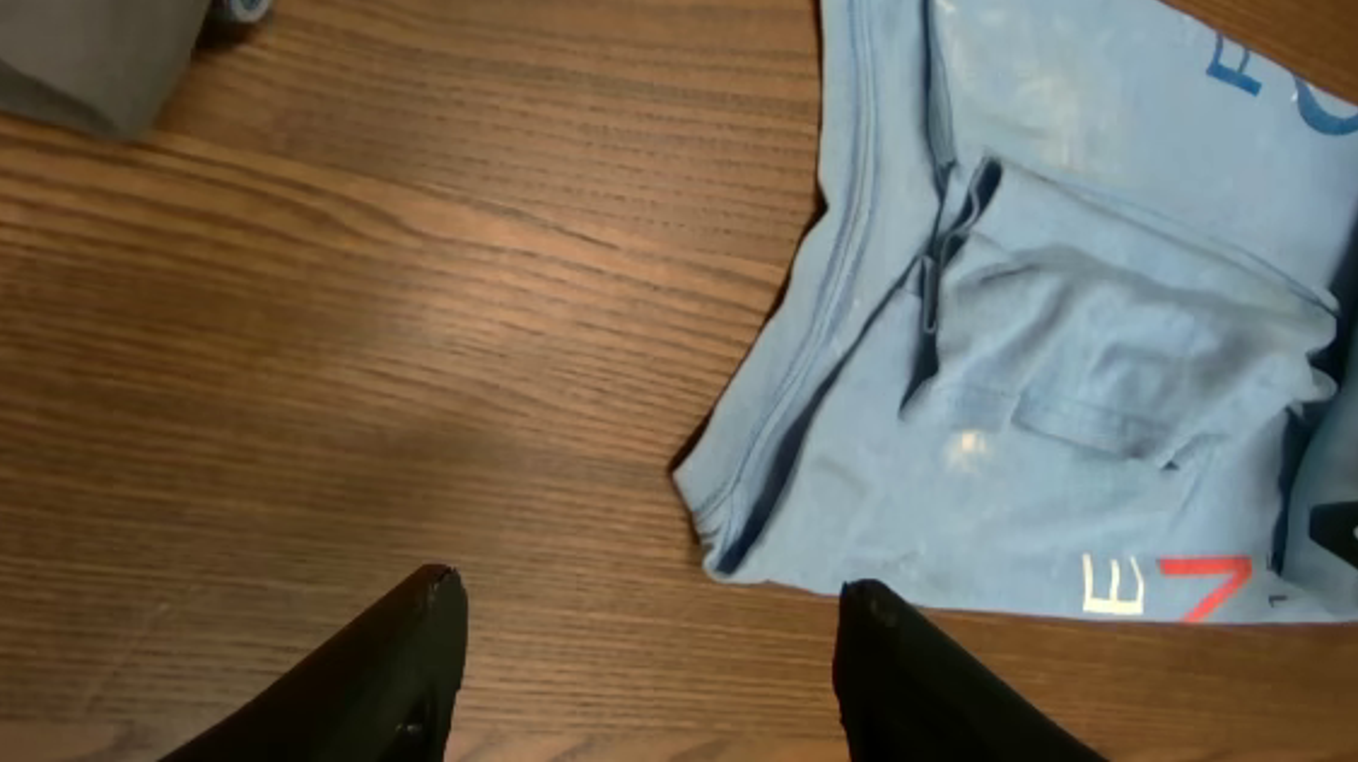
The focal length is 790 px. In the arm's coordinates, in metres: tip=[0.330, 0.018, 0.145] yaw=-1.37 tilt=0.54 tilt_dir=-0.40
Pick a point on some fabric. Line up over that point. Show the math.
Fabric: at (1004, 435)
Spot straight below the gripper: (489, 430)
Gap right in the image ≈ 0.197 m
Gap up in the image ≈ -0.009 m
Image right, in the arm's axes = (cos(yaw), sin(yaw)) = (cos(-1.37), sin(-1.37)) = (0.199, -0.980)
Image up, in the arm's axes = (-sin(yaw), cos(yaw)) = (0.980, 0.199)
Move = gap right × image right + gap up × image up = 0.197 × (0.199, -0.980) + (-0.009) × (0.980, 0.199) = (0.030, -0.195) m
New position = tip + move = (0.330, 0.018) + (0.030, -0.195) = (0.360, -0.177) m
Length of the move = √(0.030² + (-0.195)²) = 0.197 m
Lined up to begin with (within 0.02 m)? 0.197 ≥ 0.02, so no
